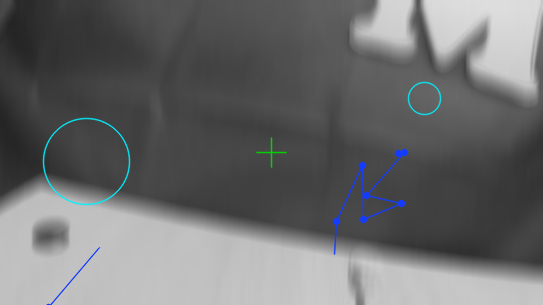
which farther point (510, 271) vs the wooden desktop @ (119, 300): point (510, 271)
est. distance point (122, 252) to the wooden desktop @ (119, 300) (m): 0.11
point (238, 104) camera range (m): 0.57
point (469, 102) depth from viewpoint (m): 0.53
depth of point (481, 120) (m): 0.54
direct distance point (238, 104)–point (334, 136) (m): 0.18
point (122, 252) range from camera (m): 0.40
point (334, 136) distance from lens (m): 0.57
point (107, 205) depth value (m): 0.54
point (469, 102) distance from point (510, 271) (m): 0.47
